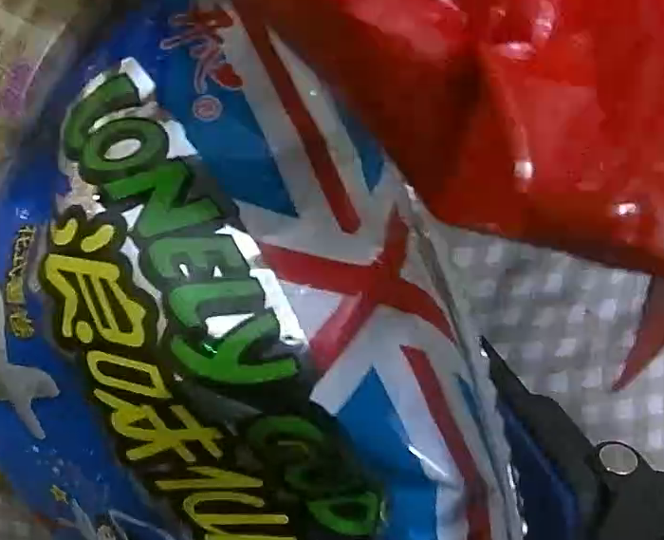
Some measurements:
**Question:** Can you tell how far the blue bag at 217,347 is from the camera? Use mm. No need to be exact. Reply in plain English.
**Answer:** The estimated depth of the blue bag at 217,347 from the camera is 69 mm.

